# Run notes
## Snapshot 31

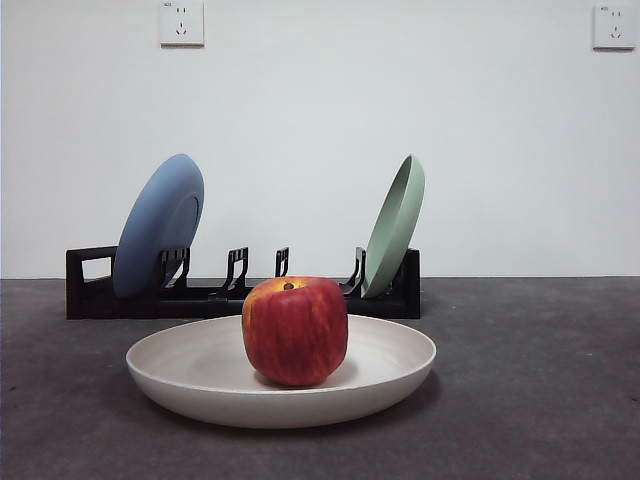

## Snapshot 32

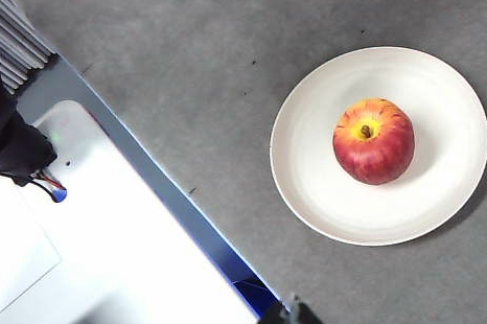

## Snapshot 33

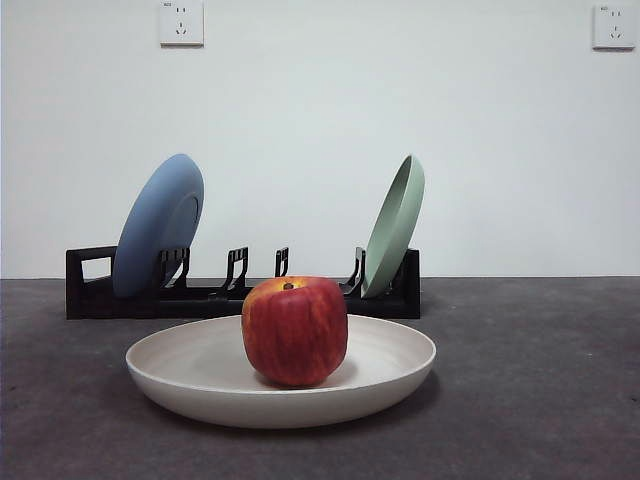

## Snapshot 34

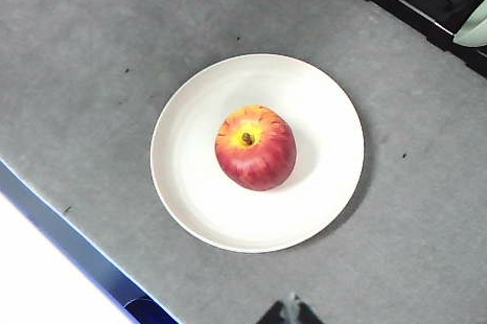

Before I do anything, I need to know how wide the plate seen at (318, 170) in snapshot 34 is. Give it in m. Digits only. 0.202
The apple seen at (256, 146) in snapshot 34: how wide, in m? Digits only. 0.073
